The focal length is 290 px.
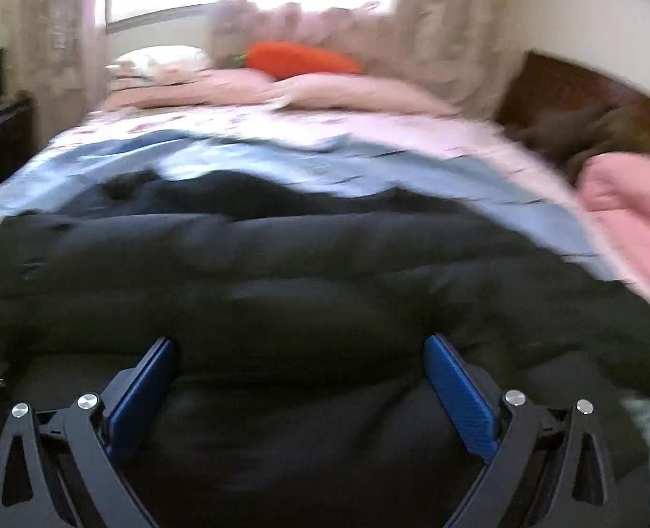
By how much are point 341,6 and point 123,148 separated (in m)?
1.13

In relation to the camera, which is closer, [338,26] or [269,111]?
[269,111]

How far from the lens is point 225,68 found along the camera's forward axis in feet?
3.19

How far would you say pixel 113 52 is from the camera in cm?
83.4

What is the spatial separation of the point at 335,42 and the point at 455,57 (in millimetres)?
616

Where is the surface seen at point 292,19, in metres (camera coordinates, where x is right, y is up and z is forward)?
(-0.118, 1.057, 0.929)

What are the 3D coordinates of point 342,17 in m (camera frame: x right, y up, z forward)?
(0.104, 1.083, 0.950)

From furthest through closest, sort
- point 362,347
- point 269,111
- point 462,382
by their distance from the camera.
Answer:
point 269,111, point 362,347, point 462,382

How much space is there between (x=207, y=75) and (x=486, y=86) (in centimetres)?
136.7

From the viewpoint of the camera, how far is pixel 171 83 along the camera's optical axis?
2.479 feet

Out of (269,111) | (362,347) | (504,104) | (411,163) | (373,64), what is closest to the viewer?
(362,347)

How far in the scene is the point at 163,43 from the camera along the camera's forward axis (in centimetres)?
89.8

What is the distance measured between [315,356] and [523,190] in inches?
26.25

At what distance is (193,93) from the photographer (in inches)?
30.93

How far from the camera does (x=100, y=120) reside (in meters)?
0.68

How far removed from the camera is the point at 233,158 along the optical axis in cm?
46.1

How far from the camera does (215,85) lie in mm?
803

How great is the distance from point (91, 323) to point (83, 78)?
4.968 feet

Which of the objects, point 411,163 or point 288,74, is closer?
point 411,163

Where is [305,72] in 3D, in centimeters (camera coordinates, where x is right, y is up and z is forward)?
(-6.5, 76.3, 98.7)

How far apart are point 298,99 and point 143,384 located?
905mm

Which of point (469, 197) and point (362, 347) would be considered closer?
point (362, 347)

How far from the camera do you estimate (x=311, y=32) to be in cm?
98.9
